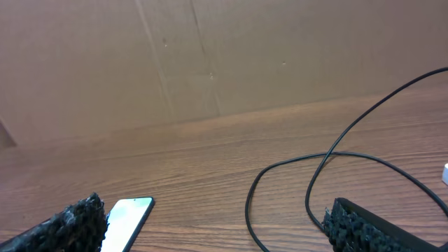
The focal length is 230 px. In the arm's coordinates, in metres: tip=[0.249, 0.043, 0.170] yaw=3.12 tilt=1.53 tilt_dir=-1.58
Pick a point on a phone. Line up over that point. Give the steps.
Phone: pixel (131, 210)
Going straight down, the gripper lands: below the picture
Offset right in the picture ≈ -0.199 m
Offset up in the picture ≈ 0.199 m
Picture right, in the arm's axes = (cos(yaw), sin(yaw)) = (cos(3.12), sin(3.12)) = (-1.000, 0.022)
Picture up, in the arm's axes = (-sin(yaw), cos(yaw)) = (-0.022, -1.000)
Move = offset right × picture right + offset up × picture up = -0.199 × (-1.000, 0.022) + 0.199 × (-0.022, -1.000) = (0.195, -0.203) m
Target = tip + move = (0.249, 0.043) + (0.195, -0.203) = (0.444, -0.160) m
Distance to move = √(0.195² + (-0.203)²) = 0.281 m
Lined up before moving (within 0.02 m)? 0.281 ≥ 0.02, so no
